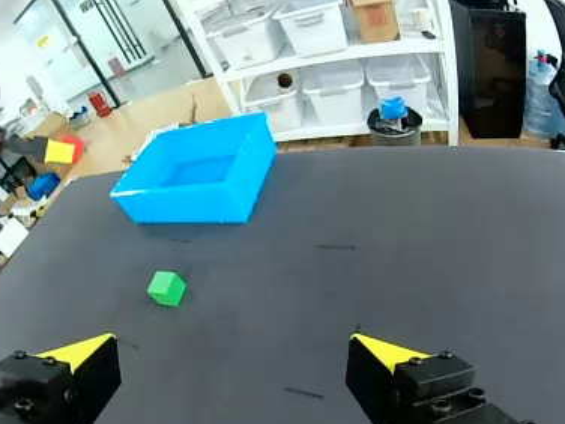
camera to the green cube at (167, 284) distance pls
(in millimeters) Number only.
356

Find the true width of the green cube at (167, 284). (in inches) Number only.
1.8

